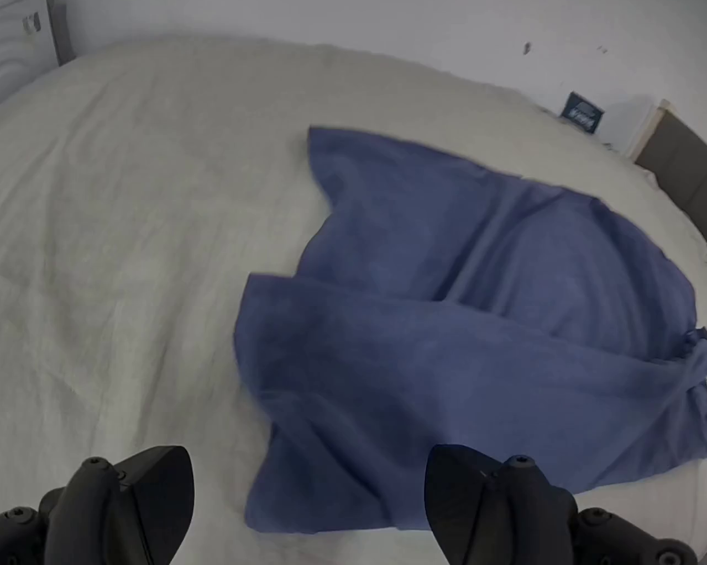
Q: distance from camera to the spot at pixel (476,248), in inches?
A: 9.8
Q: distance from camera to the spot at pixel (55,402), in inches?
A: 4.4
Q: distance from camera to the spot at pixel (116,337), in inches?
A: 5.7
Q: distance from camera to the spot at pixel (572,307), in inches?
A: 9.6
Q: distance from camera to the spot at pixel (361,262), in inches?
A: 8.4
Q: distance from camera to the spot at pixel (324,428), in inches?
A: 5.4
